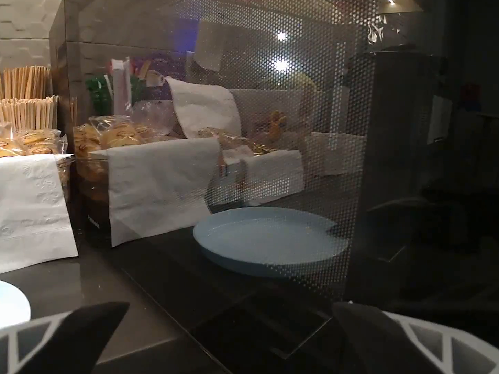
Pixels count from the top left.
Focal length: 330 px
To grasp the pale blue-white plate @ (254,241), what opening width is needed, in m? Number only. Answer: 0.033
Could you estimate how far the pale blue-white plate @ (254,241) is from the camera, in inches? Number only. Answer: 6.5
